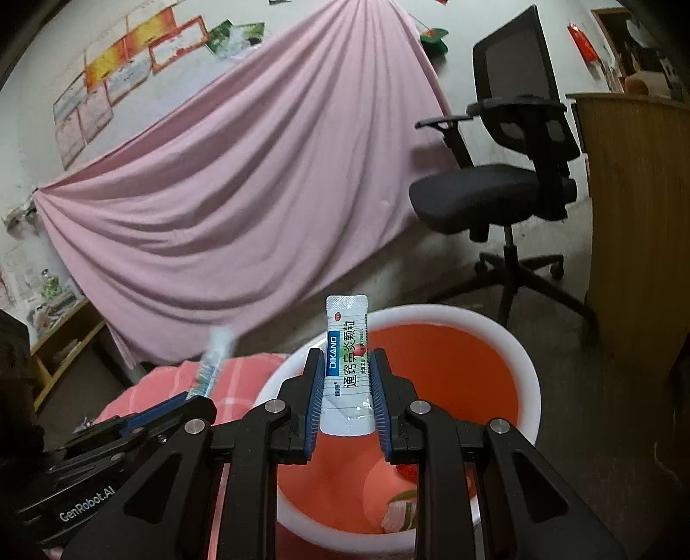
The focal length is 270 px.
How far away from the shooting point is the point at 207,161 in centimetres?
80.6

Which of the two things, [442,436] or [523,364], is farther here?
[523,364]

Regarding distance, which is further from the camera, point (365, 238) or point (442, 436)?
point (365, 238)

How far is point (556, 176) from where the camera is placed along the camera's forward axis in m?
0.376

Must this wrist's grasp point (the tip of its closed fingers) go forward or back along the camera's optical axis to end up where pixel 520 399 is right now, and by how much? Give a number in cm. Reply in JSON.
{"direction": "forward", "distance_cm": 3.4}

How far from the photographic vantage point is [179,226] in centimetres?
86.0

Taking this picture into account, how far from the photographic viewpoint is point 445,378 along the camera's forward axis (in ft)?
1.019

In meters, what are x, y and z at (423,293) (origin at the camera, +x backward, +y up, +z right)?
(-1.168, -0.029, 0.372)

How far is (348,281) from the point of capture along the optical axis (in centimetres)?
114.3

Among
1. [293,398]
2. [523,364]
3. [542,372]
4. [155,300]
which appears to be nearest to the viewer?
[293,398]

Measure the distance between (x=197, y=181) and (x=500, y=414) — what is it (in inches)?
41.67

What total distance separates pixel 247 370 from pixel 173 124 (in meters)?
0.966

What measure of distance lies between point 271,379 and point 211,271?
794mm

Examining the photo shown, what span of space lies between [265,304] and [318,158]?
593 millimetres

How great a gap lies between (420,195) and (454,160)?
0.420 meters

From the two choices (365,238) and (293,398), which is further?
(365,238)

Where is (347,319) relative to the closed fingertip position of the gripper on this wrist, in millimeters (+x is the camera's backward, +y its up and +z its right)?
(-10, 19, 2)

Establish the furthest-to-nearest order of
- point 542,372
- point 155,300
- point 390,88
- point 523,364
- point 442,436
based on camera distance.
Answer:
point 155,300, point 390,88, point 542,372, point 523,364, point 442,436

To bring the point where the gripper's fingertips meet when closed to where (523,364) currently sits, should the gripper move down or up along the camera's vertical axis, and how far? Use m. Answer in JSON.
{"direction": "down", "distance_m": 0.030}

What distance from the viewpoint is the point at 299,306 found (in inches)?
44.98

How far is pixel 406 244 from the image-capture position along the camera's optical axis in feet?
3.676

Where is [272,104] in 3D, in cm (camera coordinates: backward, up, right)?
(-77.7, 67.1, -25.3)

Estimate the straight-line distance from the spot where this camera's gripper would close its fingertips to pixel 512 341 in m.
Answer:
0.179

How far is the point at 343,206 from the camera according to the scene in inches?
36.77

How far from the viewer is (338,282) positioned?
1136mm

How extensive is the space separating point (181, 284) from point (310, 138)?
0.751 m

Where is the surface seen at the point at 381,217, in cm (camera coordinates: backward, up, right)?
(-98.2, 26.7, 15.3)
